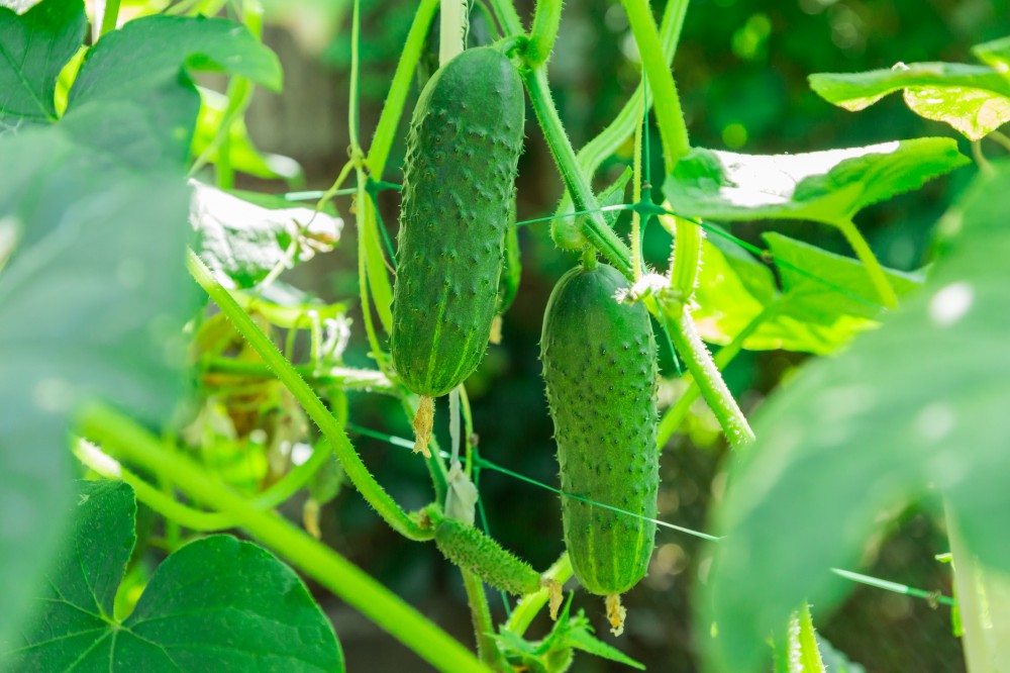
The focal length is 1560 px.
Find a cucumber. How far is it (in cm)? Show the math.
Location: (453, 222)
Opposite edges: (420, 450), (481, 46)
Apparent span = sqrt((481 - 420)^2 + (450 - 46)^2) = 409 px
Actual span: about 12.8 cm
Distance = focal length * actual span / apparent span = 1560 * 12.8 / 409 = 48.8 cm
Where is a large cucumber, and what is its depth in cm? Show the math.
Location: (604, 427)
Opposite edges: (592, 270), (616, 628)
Apparent span = sqrt((616 - 592)^2 + (628 - 270)^2) = 359 px
Actual span: about 11.7 cm
Distance = focal length * actual span / apparent span = 1560 * 11.7 / 359 = 50.8 cm
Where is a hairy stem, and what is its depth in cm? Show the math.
Location: (308, 404)
Opposite edges: (189, 251), (415, 538)
Apparent span = sqrt((415 - 189)^2 + (538 - 251)^2) = 365 px
Actual span: about 11.6 cm
Distance = focal length * actual span / apparent span = 1560 * 11.6 / 365 = 49.6 cm
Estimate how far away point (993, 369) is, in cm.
31.2
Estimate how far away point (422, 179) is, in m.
0.49
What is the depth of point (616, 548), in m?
0.51
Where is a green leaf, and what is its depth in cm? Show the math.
Location: (803, 180)
Opposite edges: (664, 192), (967, 162)
Apparent span = sqrt((967 - 664)^2 + (192 - 162)^2) = 304 px
Actual span: about 8.7 cm
Distance = focal length * actual span / apparent span = 1560 * 8.7 / 304 = 44.6 cm
